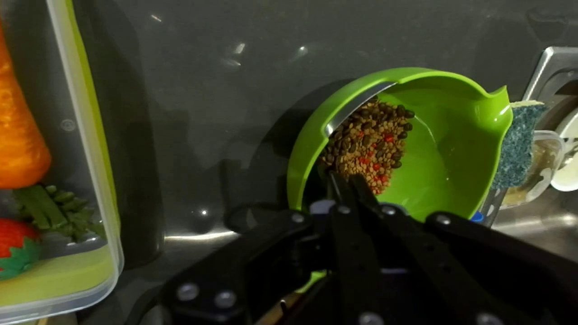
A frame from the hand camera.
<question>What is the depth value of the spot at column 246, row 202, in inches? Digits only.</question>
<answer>13.2</answer>
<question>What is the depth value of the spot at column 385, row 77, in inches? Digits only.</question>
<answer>9.2</answer>
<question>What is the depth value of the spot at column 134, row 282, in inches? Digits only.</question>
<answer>13.2</answer>
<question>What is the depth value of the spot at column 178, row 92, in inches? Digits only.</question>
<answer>10.5</answer>
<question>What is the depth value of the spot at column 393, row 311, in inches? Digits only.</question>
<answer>2.9</answer>
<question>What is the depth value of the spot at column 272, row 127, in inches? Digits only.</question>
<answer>12.1</answer>
